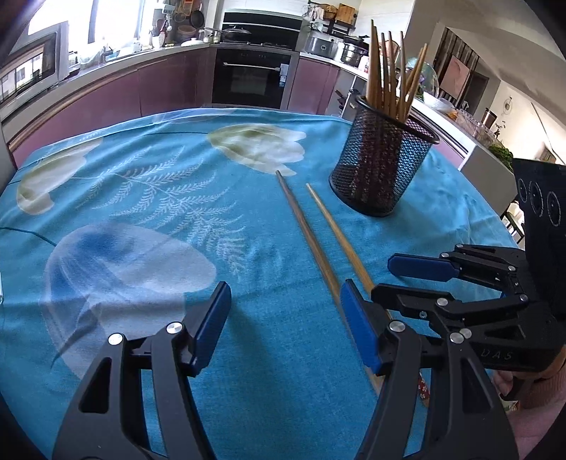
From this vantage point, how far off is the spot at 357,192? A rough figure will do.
20 centimetres
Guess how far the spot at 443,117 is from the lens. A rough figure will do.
60 centimetres
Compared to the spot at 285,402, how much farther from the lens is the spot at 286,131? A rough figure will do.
21 centimetres
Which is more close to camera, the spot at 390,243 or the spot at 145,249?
the spot at 145,249
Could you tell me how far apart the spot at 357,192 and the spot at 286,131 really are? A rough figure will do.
16 centimetres
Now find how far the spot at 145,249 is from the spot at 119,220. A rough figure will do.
4 centimetres
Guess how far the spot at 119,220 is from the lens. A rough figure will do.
14 centimetres
